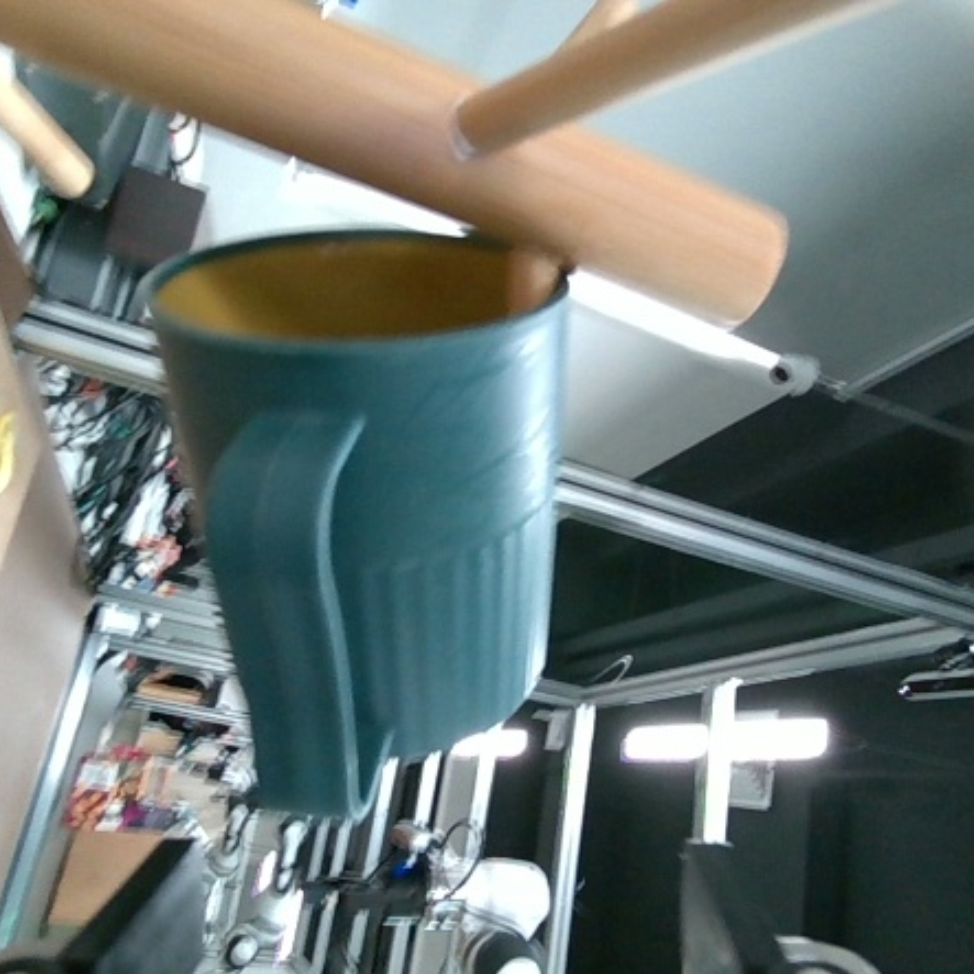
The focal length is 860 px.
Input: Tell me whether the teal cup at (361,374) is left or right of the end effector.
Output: left
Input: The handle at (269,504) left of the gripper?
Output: yes
